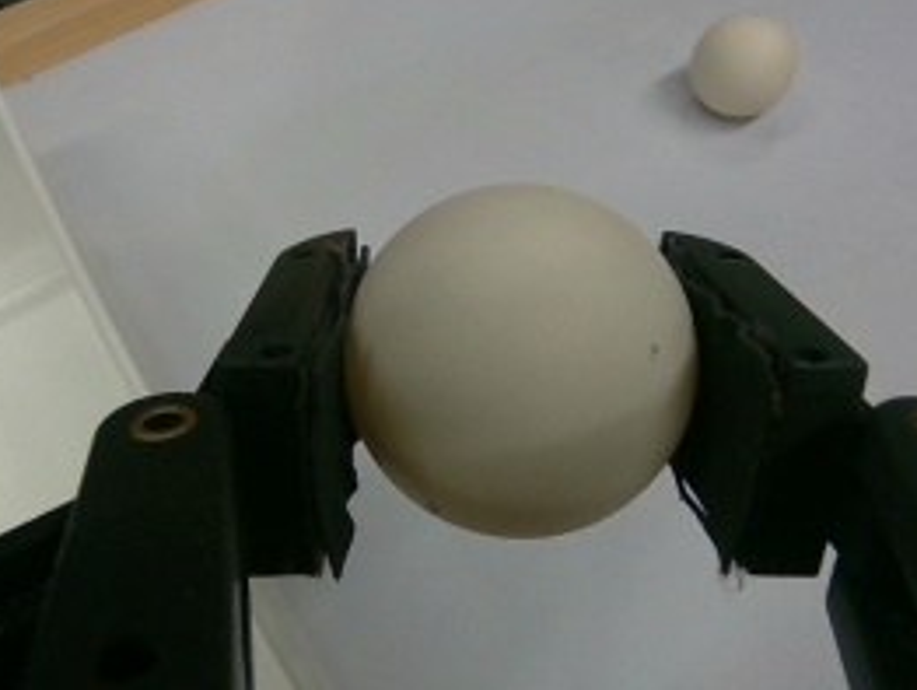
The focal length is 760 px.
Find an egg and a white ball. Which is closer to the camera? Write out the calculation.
Egg: at (523, 366), depth ≈ 7.9 cm
White ball: at (743, 64), depth ≈ 29.0 cm
Depths: 7.9 < 29.0
Answer: egg
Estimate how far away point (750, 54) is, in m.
0.289
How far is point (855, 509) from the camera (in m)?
0.073
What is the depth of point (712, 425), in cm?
8.4
